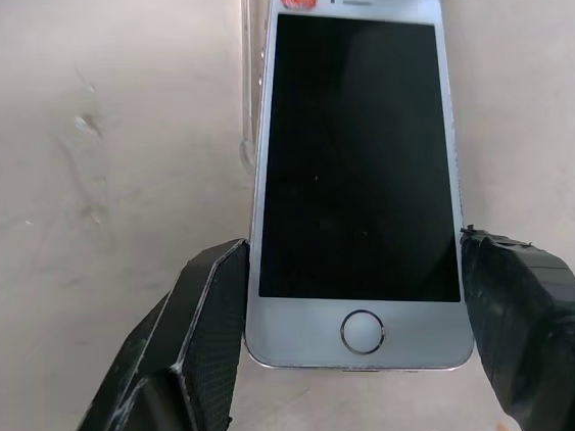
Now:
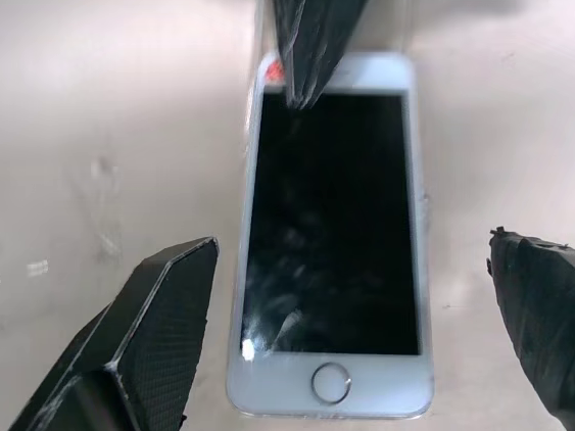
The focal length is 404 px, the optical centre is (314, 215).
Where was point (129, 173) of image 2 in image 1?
[116, 123]
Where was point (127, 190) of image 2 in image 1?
[114, 141]
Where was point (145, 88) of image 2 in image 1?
[133, 35]
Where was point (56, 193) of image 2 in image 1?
[38, 147]
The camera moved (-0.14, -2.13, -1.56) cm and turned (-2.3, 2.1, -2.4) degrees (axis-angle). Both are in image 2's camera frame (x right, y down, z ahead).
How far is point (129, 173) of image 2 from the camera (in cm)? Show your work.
Same point in image 1: (116, 123)
Lens distortion: small
With the camera's turn undone = (116, 123) rotated by (2.3, -2.1, 2.4) degrees = (100, 95)
Shift in y = 95 - 173 = -78 px
Pixels from centre = 95 - 215 = -120 px
Depth = (focal length × move down - pixels from centre × move ahead) / shift = (404 × (-2.13) - (-120) × (-1.56)) / (-78) = (-860.52 - 187.2) / (-78) = -1047.72 / (-78) = 13.4 cm
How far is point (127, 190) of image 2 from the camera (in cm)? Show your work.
Same point in image 1: (114, 141)
Lens distortion: small
With the camera's turn undone = (114, 141) rotated by (2.3, -2.1, 2.4) degrees = (97, 114)
Shift in y = 114 - 190 = -76 px
Pixels from centre = 114 - 215 = -101 px
Depth = (focal length × move down - pixels from centre × move ahead) / shift = (404 × (-2.13) - (-101) × (-1.56)) / (-76) = (-860.52 - 157.56) / (-76) = -1018.08 / (-76) = 13.4 cm
